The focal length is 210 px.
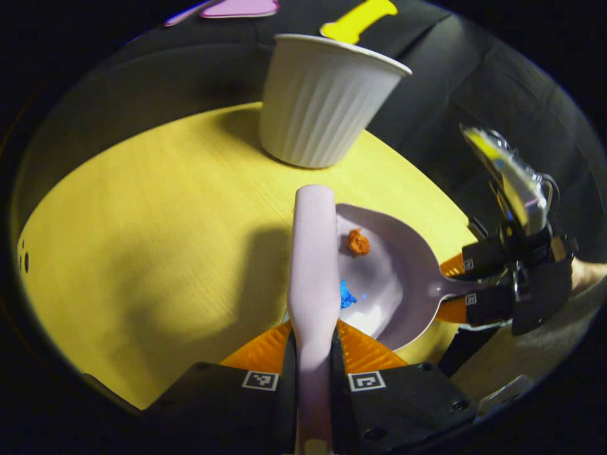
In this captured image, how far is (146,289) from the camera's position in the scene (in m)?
0.165

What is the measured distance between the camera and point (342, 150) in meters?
0.295

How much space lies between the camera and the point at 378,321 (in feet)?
0.677

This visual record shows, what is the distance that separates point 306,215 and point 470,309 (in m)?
0.226

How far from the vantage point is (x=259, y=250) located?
0.225 metres

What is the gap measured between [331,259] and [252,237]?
0.128 metres

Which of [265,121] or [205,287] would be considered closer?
[205,287]

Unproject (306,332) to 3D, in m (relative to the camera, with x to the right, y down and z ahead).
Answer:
(0.001, 0.070, 0.104)

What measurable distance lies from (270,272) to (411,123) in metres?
0.558

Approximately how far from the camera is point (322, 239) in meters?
0.136

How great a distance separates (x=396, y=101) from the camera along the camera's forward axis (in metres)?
0.386

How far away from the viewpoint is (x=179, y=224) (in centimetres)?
21.2

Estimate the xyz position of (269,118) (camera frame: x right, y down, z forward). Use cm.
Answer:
(-5.2, -18.2, 25.5)

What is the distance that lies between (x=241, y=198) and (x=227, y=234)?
0.061 m

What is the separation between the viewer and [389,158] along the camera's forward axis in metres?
0.411

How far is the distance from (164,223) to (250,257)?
4.75 inches

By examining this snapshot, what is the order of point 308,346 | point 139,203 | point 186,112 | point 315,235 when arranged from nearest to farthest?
point 308,346, point 315,235, point 139,203, point 186,112

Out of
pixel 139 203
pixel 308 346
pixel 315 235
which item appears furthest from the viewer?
pixel 139 203

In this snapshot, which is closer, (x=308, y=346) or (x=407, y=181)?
(x=308, y=346)

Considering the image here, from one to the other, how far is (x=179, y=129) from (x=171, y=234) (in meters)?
0.255

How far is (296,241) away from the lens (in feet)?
0.447

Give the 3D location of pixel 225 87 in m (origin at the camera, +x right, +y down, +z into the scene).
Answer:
(-0.173, -0.346, 0.314)

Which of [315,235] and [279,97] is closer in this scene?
[315,235]
